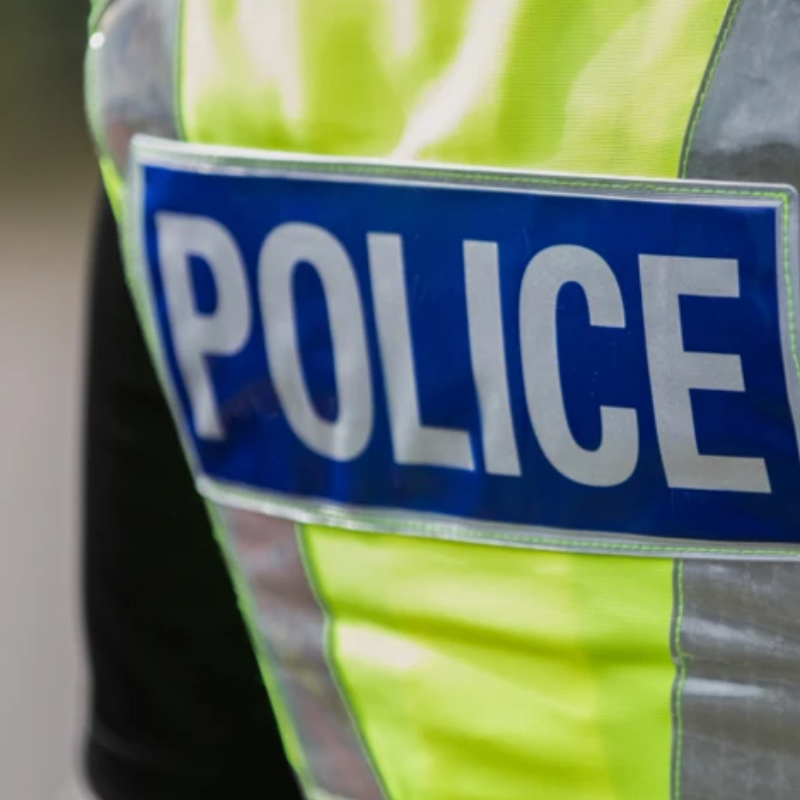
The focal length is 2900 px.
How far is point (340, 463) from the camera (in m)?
0.997
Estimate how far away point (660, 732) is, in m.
0.954
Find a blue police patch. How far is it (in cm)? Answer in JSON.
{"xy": [483, 348], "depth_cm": 94.0}
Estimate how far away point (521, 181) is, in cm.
92.0
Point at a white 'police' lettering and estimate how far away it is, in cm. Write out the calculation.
Pixel: (485, 350)
Edges: (168, 304), (741, 391)
Size in the image = √((741 - 168)² + (391 - 304)²) = 580 px
Actual size ≈ 19.0 cm
Distance from the camera = focal length · actual size / size in the image = 2900 · 19.0 / 580 = 95.0 cm
